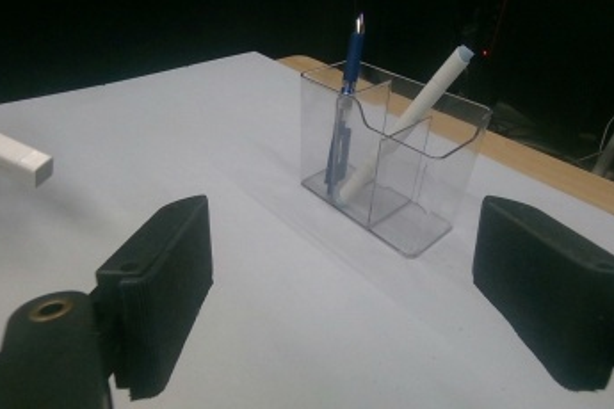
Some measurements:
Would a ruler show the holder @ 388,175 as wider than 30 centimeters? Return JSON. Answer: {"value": false}
